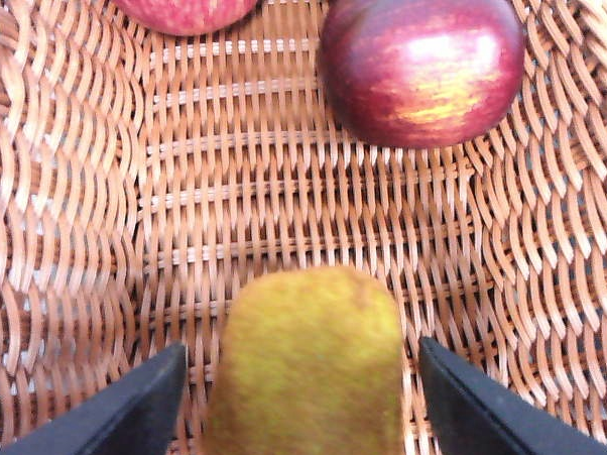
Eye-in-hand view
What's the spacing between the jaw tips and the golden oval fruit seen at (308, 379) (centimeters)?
roughly 1.4 cm
